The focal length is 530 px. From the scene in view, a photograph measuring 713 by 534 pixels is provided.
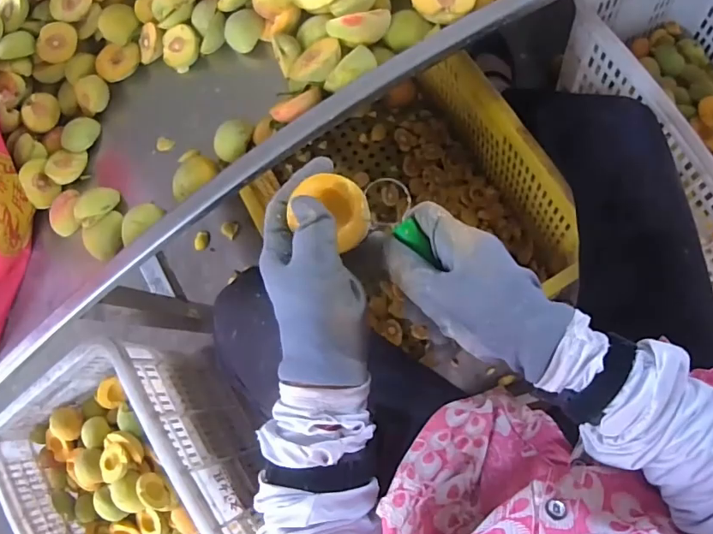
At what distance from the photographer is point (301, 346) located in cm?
32.8

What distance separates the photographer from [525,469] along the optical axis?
38.8 centimetres

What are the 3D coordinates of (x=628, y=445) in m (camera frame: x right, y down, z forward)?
(0.171, 0.110, 0.286)

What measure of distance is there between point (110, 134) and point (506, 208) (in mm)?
616

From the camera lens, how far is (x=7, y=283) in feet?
1.83

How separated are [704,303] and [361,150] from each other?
0.64m

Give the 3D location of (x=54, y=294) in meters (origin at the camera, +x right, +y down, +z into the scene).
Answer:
(-0.370, 0.027, 0.570)

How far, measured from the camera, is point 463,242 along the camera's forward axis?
33.1 cm

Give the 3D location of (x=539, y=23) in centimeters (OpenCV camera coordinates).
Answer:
(35.8, -49.3, 93.0)

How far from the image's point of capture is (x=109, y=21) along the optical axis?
22.97 inches

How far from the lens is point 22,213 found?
20.74 inches

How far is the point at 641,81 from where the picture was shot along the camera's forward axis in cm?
59.3

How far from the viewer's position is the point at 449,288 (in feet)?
1.08

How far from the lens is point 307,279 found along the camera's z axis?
12.82 inches
